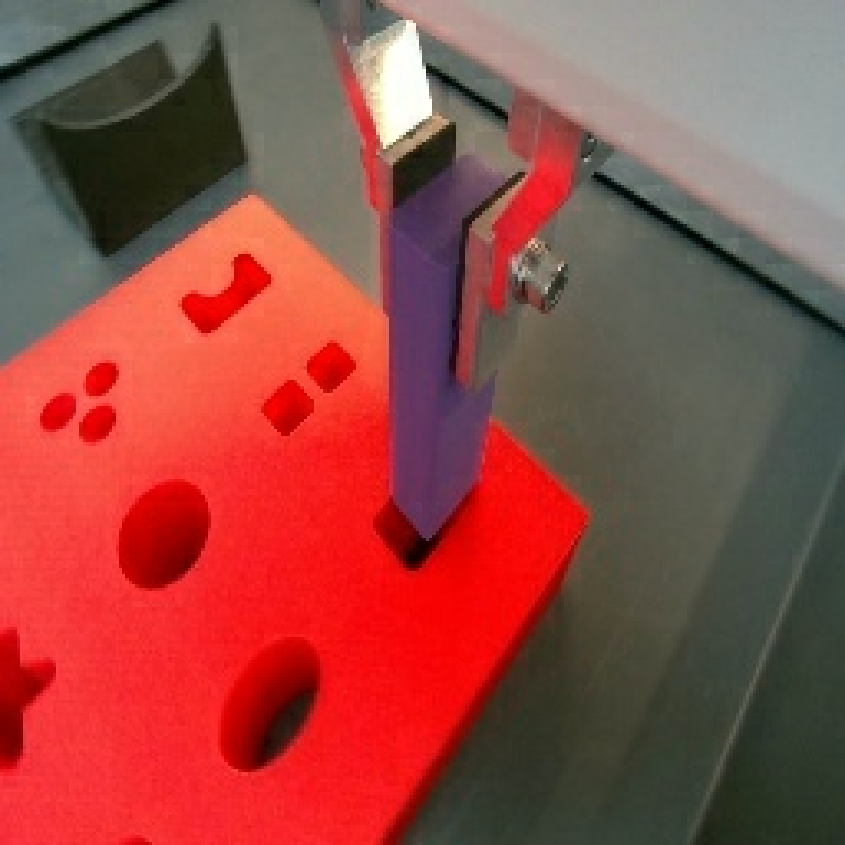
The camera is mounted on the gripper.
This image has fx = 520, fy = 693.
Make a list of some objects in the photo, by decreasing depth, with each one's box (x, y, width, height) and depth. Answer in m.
1. black curved block: [23, 26, 221, 228], 0.326 m
2. red shape sorter block: [0, 198, 584, 647], 0.182 m

